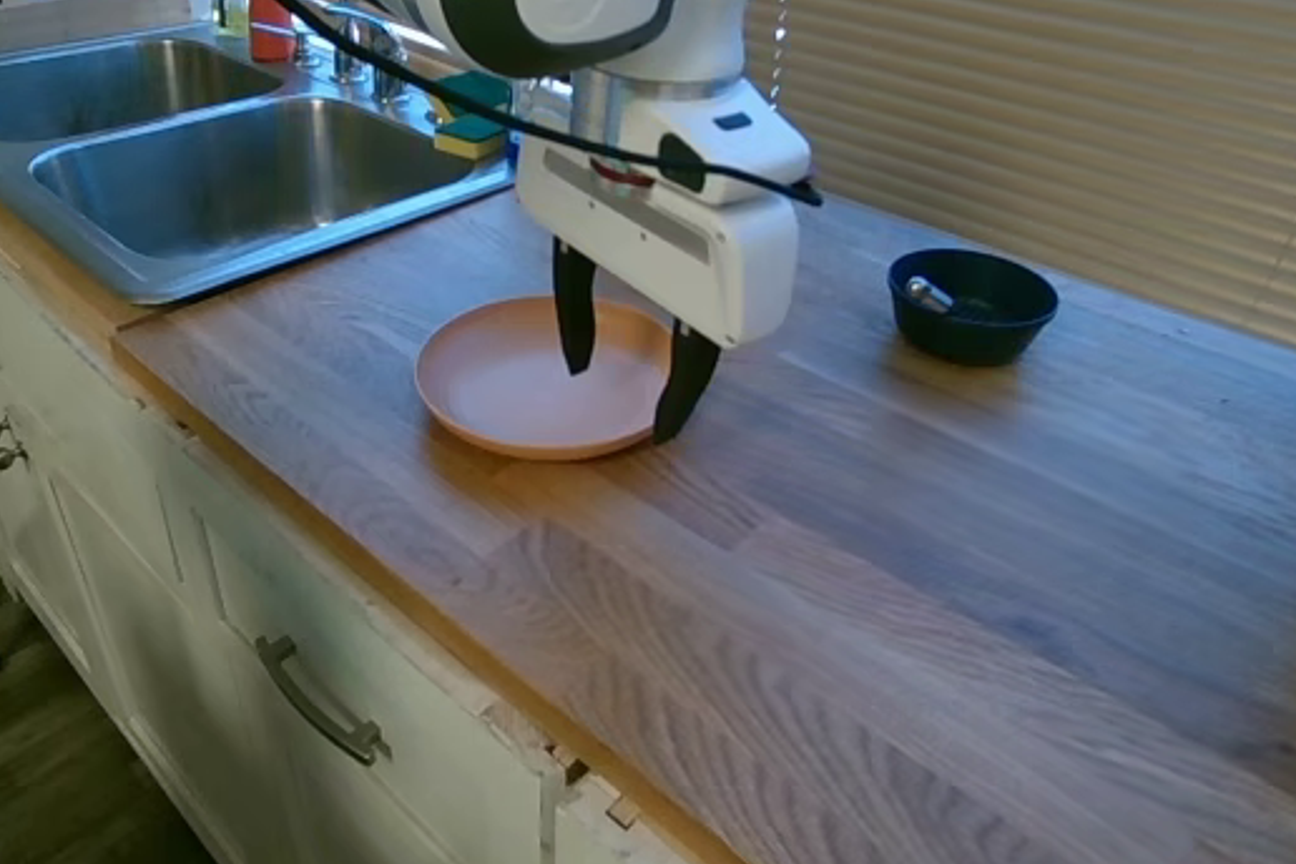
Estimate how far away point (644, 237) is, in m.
0.531
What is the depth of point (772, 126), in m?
0.482
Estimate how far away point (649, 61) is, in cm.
46.5
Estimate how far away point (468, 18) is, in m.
0.400
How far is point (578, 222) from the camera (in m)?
0.576
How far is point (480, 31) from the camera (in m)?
0.403
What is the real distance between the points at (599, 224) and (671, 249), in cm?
6.0
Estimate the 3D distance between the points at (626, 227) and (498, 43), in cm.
16.0
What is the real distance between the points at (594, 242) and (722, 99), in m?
0.122
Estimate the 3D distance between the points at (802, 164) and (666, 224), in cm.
7.7
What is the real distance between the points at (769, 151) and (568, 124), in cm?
13.5
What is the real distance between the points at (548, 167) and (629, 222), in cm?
7.5
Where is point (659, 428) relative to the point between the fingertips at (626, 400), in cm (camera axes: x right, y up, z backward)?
1.6, -1.4, 4.0
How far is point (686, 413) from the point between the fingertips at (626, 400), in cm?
5.5
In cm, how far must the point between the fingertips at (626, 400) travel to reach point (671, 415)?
5.8
